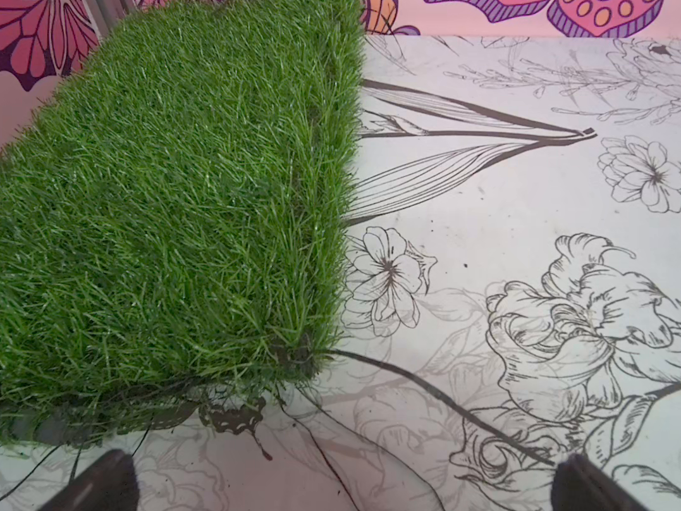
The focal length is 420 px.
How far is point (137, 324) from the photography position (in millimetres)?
174

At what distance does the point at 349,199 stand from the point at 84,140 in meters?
0.15

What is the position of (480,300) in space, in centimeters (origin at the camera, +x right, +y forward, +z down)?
(6.8, 20.9, 2.0)

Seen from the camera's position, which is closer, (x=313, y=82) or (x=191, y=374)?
(x=191, y=374)

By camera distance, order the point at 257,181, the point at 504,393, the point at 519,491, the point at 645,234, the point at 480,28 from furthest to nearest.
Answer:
the point at 480,28, the point at 645,234, the point at 257,181, the point at 504,393, the point at 519,491

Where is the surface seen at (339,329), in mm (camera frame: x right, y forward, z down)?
(0, 205, 32)

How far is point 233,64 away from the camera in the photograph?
0.902 ft

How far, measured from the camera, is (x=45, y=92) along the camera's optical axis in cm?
36.2

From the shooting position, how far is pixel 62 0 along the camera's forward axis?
0.37m

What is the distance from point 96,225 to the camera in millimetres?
201

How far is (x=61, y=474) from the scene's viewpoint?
173mm

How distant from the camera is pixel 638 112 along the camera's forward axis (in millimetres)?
291

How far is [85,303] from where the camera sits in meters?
0.18

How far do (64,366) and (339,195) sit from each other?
0.435 feet

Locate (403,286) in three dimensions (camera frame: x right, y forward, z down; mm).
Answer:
(32, 217, 14)

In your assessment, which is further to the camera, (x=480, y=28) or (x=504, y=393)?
(x=480, y=28)

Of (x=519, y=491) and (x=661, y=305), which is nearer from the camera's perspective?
(x=519, y=491)

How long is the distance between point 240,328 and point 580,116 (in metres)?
0.27

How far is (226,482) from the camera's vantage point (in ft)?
0.55

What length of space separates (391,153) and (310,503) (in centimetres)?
19.6

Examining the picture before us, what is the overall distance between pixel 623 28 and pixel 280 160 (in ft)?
1.21

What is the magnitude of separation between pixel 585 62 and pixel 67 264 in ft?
1.24

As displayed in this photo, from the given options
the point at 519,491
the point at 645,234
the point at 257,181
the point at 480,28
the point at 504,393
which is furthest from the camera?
the point at 480,28
